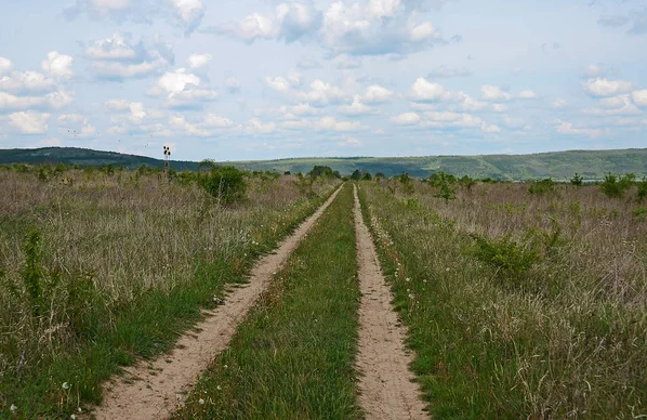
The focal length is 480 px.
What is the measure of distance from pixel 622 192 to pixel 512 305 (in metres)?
27.5

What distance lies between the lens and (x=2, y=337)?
6.13 m

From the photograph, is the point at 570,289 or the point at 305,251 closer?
the point at 570,289

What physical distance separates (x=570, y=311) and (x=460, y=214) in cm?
1372

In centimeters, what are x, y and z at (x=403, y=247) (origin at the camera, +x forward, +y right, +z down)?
(1407, 231, 108)

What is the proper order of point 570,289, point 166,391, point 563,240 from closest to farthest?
point 166,391 → point 570,289 → point 563,240

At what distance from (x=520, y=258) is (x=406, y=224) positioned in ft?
29.3

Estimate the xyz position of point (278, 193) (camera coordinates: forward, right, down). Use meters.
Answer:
(33.50, -3.10, -1.16)

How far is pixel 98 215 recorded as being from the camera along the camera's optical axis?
16453 mm

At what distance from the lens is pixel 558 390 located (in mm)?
4744

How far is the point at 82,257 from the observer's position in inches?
366

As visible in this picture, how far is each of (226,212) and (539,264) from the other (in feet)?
40.2

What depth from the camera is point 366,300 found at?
9596 millimetres

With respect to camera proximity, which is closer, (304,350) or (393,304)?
(304,350)

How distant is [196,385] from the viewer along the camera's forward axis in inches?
221

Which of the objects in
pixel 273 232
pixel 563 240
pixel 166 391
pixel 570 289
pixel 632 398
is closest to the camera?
pixel 632 398

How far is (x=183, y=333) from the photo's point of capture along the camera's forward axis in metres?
7.57

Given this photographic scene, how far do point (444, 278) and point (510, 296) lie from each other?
1929 millimetres

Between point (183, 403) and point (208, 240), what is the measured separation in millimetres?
7788

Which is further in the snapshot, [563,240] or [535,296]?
[563,240]

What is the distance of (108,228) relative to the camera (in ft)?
43.0

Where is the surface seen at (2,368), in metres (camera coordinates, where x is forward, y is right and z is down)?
(5.40, -3.58, 1.77)

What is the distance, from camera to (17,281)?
292 inches
